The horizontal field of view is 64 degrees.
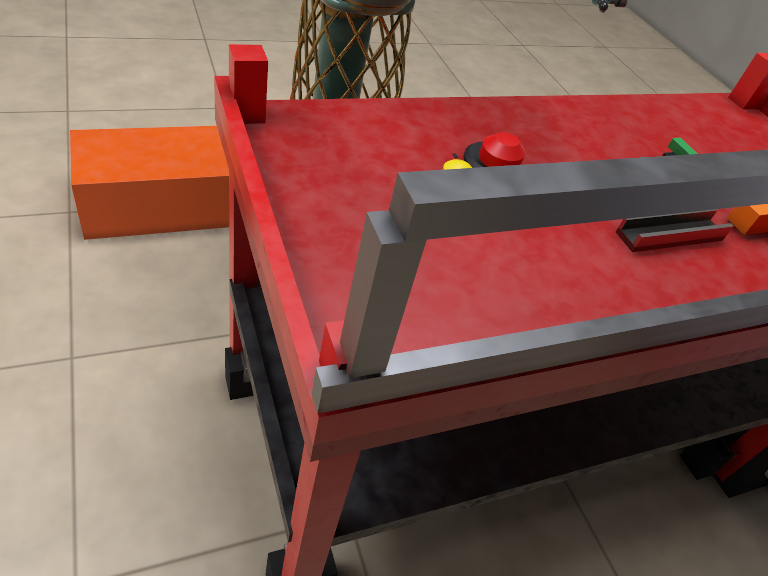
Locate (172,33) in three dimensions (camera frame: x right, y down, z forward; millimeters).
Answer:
(-1012, -1217, 2919)

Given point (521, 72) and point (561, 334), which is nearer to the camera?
point (561, 334)

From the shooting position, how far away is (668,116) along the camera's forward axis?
142.1 cm

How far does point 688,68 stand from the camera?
3.777 meters

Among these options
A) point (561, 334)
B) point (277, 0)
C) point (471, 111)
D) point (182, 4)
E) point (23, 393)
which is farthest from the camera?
point (277, 0)

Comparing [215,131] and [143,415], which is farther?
[215,131]

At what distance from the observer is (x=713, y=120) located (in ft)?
4.757

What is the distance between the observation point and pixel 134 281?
1.853 meters

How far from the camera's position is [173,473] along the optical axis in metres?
1.474

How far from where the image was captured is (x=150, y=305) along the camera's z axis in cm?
180.3

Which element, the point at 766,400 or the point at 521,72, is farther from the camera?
the point at 521,72

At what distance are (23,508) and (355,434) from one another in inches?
41.78

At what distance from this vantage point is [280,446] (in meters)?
1.138

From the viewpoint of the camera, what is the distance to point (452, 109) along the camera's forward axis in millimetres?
1262

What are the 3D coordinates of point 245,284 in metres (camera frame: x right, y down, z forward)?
(-0.318, -0.008, 1.401)

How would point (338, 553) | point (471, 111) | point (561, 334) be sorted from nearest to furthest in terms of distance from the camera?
point (561, 334) < point (471, 111) < point (338, 553)

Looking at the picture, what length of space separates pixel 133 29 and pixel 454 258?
2600 mm

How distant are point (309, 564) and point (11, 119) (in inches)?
81.13

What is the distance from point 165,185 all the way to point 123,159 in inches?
6.21

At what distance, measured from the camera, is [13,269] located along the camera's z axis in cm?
180.2

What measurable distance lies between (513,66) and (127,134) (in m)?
2.184

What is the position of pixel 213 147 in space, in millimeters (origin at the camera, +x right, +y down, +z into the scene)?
(-562, -463, 2013)

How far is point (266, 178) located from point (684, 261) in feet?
2.377
